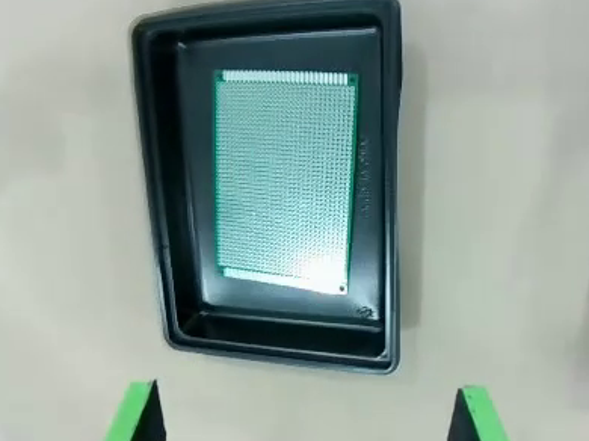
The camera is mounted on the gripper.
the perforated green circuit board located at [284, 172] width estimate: 7.8 centimeters
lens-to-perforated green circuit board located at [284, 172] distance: 29.2 centimeters
